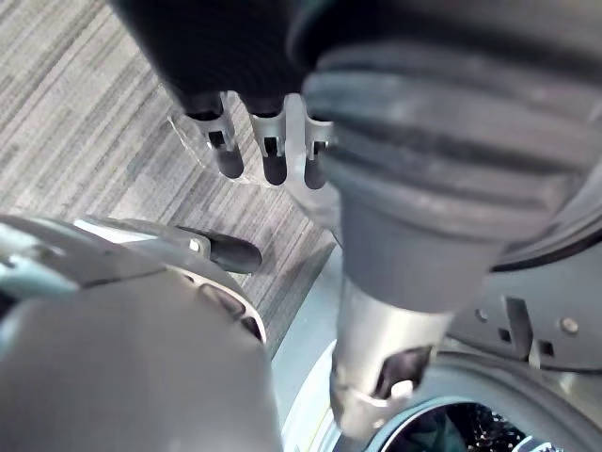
Question: Can you tell if the spot at (6,80) is closer to the camera than the spot at (418,285)? (Y/N)
Answer: N

Question: So how far away from us is the spot at (541,82) in this picture (cm)? Just the number.
Answer: 5.1

Question: Which of the spot at (304,268) and the spot at (505,110) is at the front, depth-wise?
Answer: spot at (505,110)

Question: the spot at (486,247) vs the spot at (548,382), which is further away
Answer: spot at (548,382)

